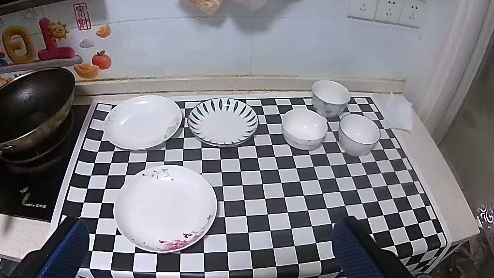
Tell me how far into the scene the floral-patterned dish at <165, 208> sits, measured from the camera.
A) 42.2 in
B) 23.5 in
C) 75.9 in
B
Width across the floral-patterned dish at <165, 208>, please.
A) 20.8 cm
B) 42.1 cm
A
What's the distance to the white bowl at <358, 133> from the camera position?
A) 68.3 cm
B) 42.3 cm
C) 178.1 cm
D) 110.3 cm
A
